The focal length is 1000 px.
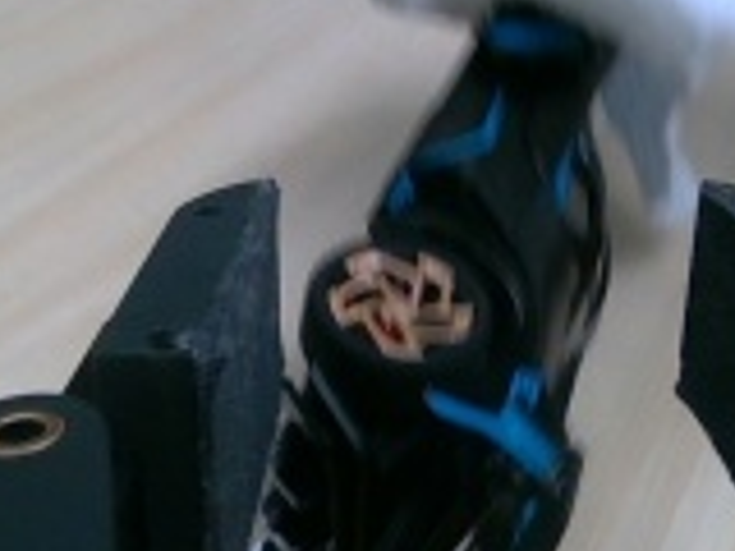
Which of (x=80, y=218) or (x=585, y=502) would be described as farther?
(x=80, y=218)

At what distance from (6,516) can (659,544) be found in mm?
141

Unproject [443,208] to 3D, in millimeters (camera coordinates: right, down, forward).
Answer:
(10, -9, 125)

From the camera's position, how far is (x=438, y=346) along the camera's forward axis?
0.100m

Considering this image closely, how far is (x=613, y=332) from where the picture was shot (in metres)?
0.210

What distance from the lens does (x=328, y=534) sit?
0.106 meters

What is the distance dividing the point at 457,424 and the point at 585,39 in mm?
94

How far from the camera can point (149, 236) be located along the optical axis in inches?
8.40

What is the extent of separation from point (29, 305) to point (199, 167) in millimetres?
55

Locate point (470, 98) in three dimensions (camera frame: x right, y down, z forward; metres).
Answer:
(0.017, -0.029, 0.158)

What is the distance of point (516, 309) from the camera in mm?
110

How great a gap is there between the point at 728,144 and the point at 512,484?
0.197m

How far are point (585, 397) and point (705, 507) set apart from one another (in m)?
0.030

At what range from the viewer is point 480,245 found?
0.118 m

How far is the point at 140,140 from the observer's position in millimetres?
237

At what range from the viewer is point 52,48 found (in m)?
0.261

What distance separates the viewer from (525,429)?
103mm

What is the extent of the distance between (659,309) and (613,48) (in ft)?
0.227

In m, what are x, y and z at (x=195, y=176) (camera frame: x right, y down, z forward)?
(-0.039, -0.023, 0.230)
